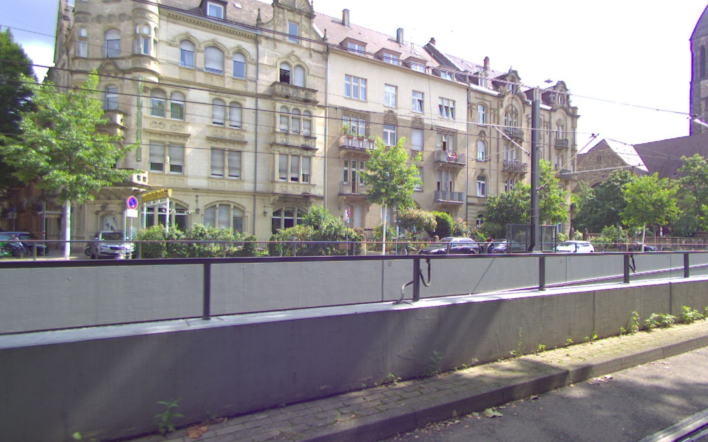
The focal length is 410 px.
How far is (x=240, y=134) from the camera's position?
3008cm

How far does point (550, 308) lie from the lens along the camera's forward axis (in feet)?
16.3

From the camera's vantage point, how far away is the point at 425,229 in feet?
119

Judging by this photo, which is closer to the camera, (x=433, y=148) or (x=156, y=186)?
(x=156, y=186)

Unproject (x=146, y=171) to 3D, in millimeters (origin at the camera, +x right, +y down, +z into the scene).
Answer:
(-13460, -3117, 26786)

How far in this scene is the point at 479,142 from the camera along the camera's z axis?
1715 inches

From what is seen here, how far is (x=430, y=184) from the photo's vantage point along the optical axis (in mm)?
39499

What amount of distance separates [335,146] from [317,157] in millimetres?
1986

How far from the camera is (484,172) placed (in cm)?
4350

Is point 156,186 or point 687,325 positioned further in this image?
point 156,186

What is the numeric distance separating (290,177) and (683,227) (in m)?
57.3

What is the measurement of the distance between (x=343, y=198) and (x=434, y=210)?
7950 mm

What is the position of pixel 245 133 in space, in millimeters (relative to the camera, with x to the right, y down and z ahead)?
(-7964, -6154, 30253)

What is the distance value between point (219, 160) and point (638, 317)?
27724mm

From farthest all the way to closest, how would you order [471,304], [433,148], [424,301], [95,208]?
[433,148] > [95,208] > [471,304] > [424,301]

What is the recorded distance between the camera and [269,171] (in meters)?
31.0

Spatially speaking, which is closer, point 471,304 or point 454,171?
point 471,304

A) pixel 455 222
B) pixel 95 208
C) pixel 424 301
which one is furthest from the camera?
pixel 455 222

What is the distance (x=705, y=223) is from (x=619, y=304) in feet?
205

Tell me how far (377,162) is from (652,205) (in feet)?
103

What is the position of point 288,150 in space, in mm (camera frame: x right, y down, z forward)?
(-4925, -5094, 30900)

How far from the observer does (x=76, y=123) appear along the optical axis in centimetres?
1785

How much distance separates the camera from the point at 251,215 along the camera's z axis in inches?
1196
